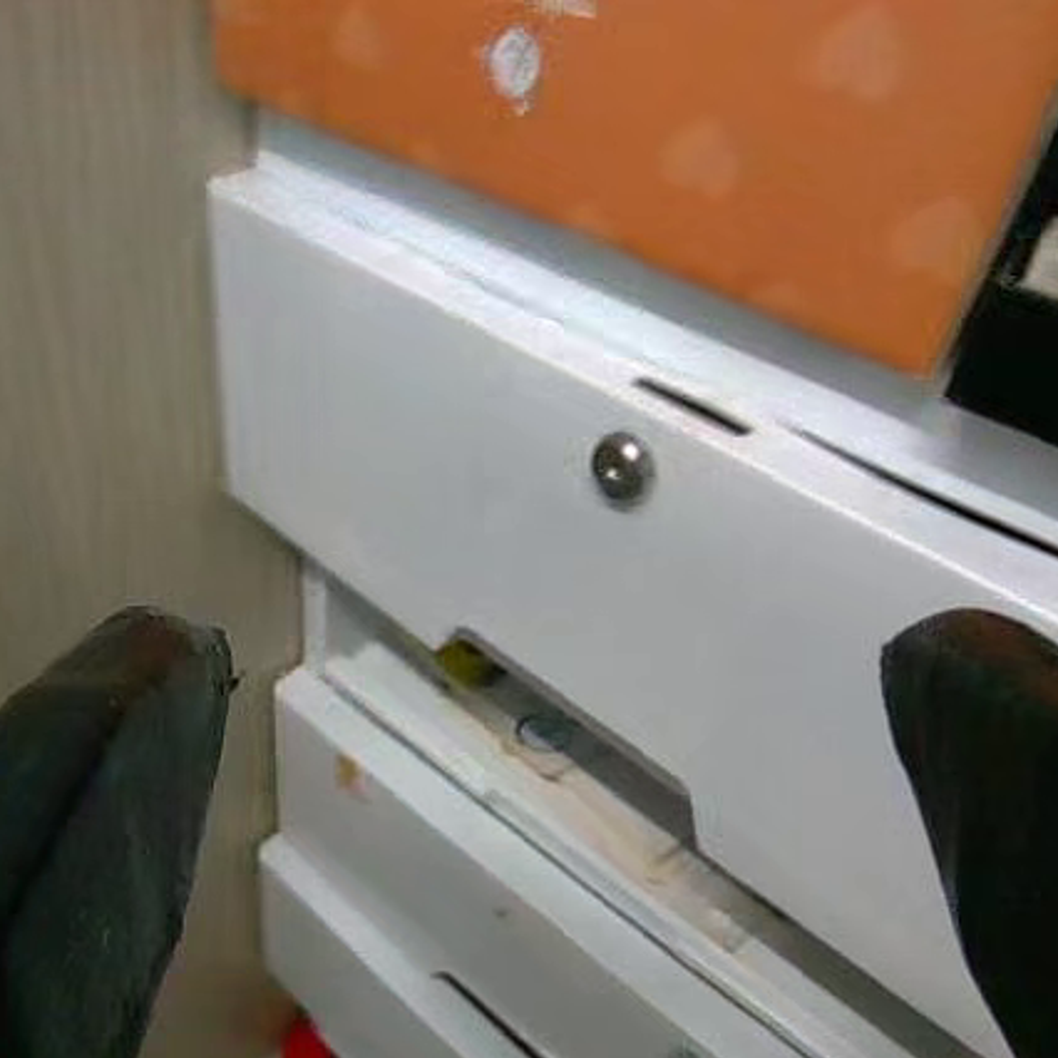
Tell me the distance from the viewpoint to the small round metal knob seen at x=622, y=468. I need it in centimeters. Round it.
28
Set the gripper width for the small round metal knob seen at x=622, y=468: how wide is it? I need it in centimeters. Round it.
2
